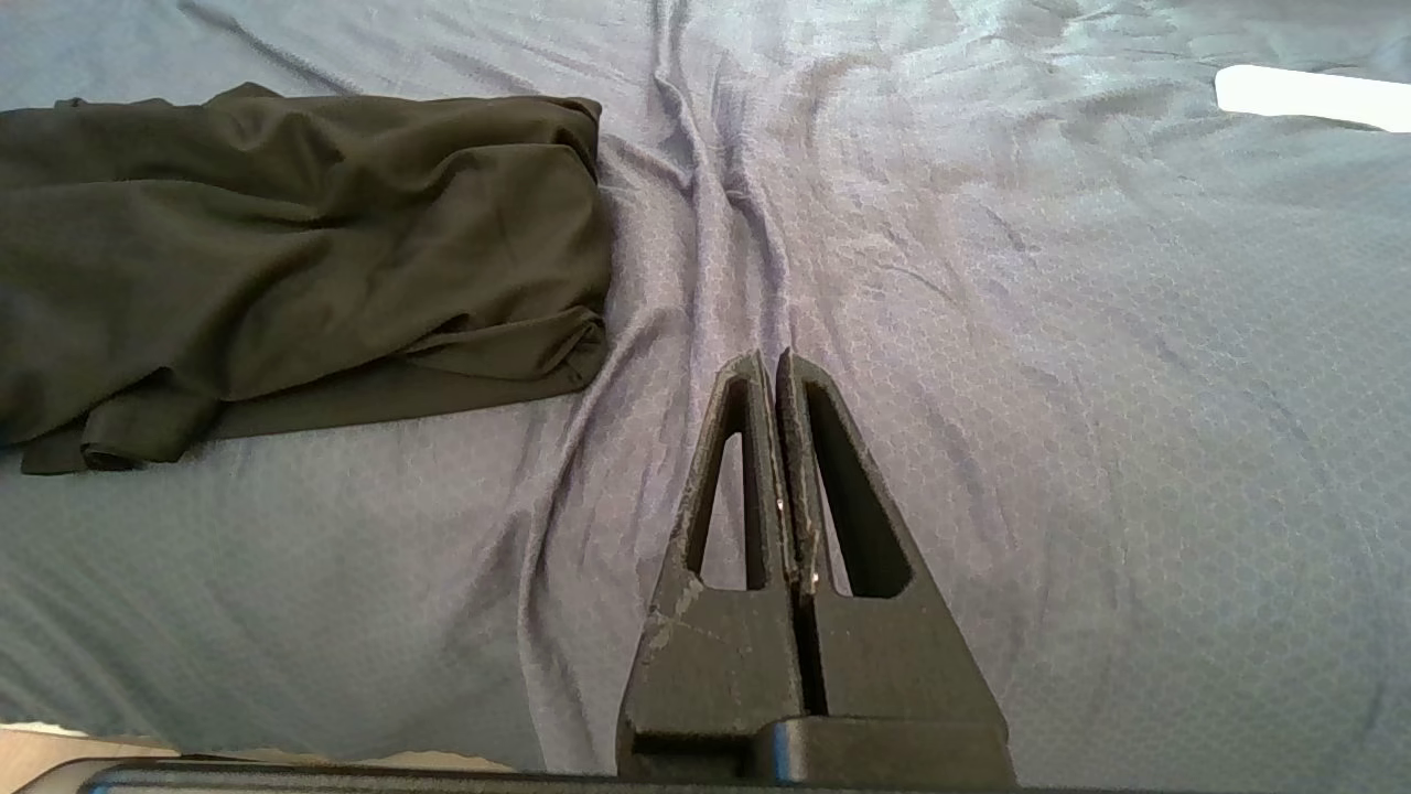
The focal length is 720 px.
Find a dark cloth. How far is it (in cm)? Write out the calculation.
Position in the image: (295, 263)
Endpoints: (284, 98), (312, 427)
Size in pixels = sqrt((312 - 284)^2 + (427 - 98)^2) = 330 px
Real size ≈ 15.4 cm
Depth = focal length * real size / size in pixels = 720 * 15.4 / 330 = 33.6 cm
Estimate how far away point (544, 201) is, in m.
0.324
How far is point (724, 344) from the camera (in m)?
0.320
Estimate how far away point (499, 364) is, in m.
0.302
